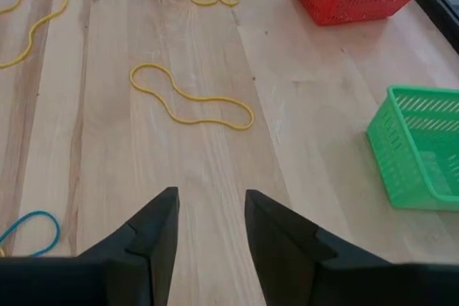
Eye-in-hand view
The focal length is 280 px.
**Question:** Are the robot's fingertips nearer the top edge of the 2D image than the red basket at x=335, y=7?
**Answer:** no

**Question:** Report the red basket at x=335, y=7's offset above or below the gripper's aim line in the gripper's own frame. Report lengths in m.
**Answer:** up by 0.100 metres

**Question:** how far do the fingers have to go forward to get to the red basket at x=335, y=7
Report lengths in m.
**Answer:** about 0.303 metres

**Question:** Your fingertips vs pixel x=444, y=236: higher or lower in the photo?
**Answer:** higher

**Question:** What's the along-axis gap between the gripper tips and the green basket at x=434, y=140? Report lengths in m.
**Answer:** about 0.195 metres

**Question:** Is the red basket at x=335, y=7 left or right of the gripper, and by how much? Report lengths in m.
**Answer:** right by 0.176 metres

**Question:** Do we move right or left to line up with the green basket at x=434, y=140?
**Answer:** right

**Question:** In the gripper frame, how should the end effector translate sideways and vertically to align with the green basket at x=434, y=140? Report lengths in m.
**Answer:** right by 0.257 metres; down by 0.041 metres

